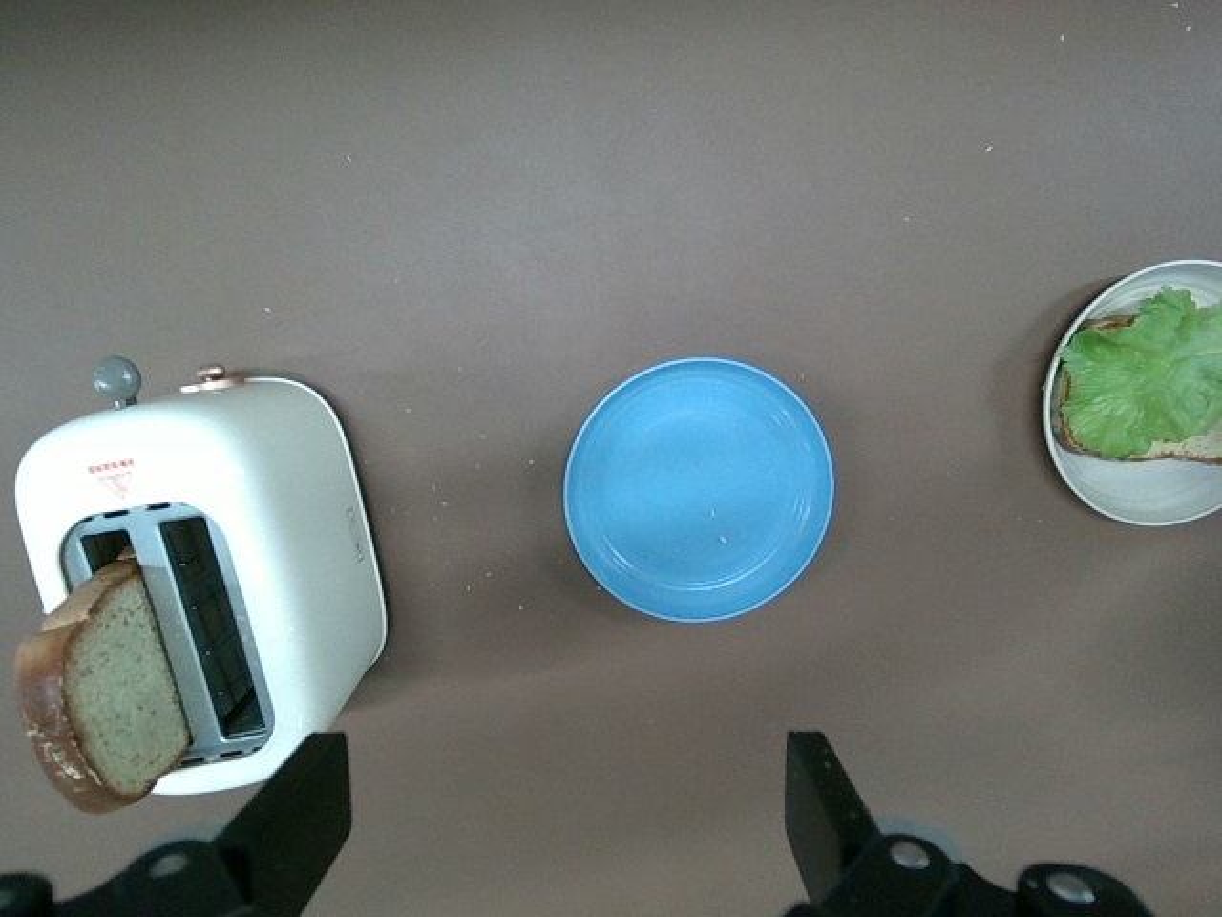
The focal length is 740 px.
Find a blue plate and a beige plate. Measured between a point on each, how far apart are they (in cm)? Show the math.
Blue plate: pixel (701, 490), depth ≈ 55.6 cm
Beige plate: pixel (1144, 501), depth ≈ 56.8 cm
Difference in the image plane ≈ 34.6 cm
Depth difference = 56.8 - 55.6 = 1.2 cm
Total distance = sqrt(difference in the image plane^2 + depth difference^2) = sqrt(34.6^2 + 1.2^2) = 34.6 cm
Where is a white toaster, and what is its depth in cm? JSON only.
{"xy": [296, 537], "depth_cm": 42.1}
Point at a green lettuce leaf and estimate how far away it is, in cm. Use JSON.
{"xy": [1150, 369], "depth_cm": 52.8}
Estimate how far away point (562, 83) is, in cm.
50.5
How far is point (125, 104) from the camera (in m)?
0.493
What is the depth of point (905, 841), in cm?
10.6
